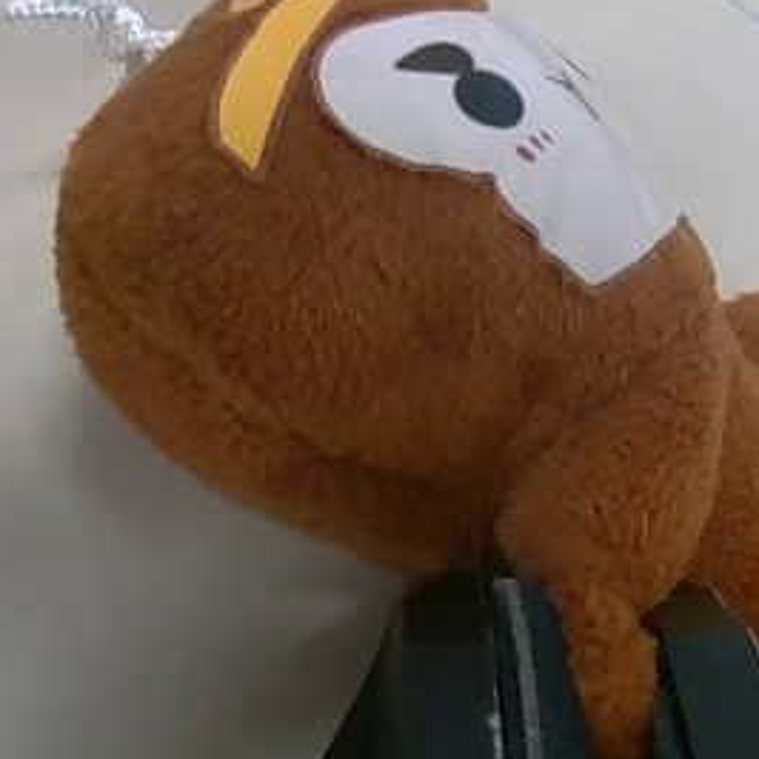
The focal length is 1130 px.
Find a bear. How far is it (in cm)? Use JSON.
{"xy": [449, 352], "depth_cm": 9.5}
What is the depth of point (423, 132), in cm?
9.6
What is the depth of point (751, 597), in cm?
10.4
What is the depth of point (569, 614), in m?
0.081
